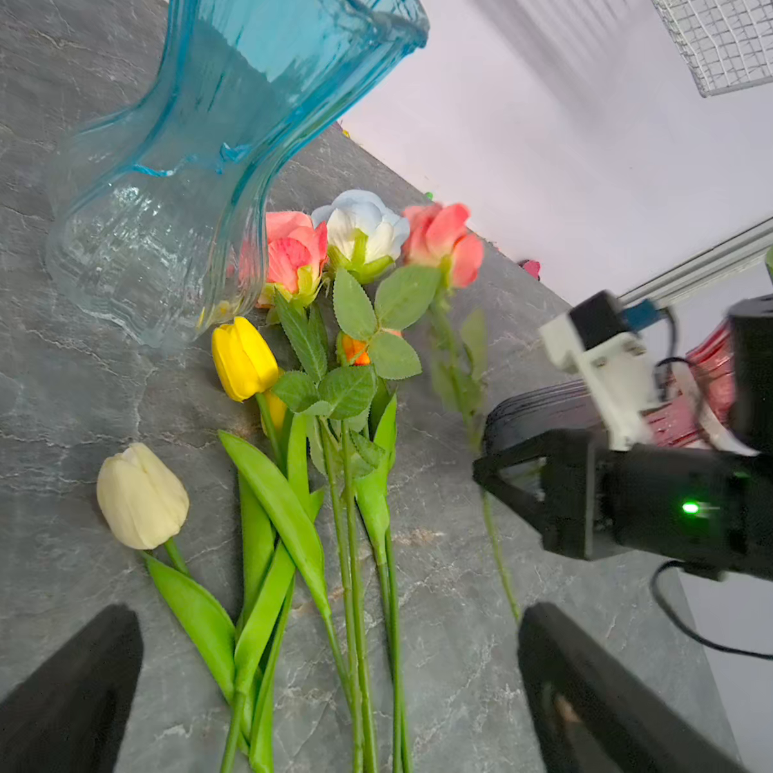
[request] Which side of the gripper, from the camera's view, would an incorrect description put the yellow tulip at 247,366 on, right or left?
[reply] Right.
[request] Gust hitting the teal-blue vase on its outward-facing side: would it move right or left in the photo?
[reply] Right.
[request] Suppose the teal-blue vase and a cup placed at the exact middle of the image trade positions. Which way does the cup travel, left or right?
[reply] Left.
